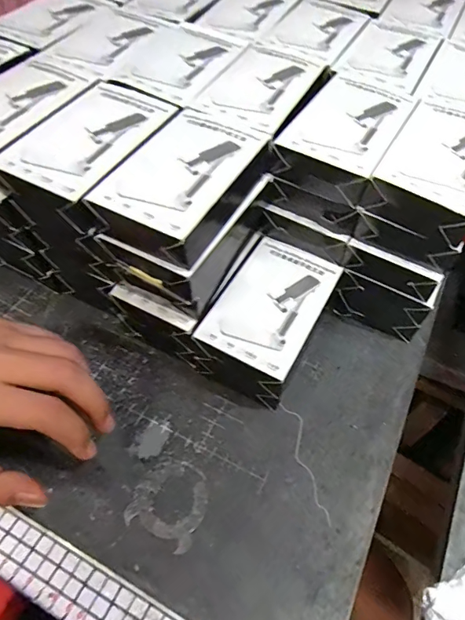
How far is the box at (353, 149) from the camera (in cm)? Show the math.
Endpoints: (367, 85), (306, 190)
Physical size ≈ 9.0 cm
Size in pixels = √((367 − 306)² + (190 − 85)²) = 121 px
Focal length ≈ 440 px
Distance from the camera = focal length × physical size / size in pixels = 440 × 9.0 / 121 = 32.7 cm
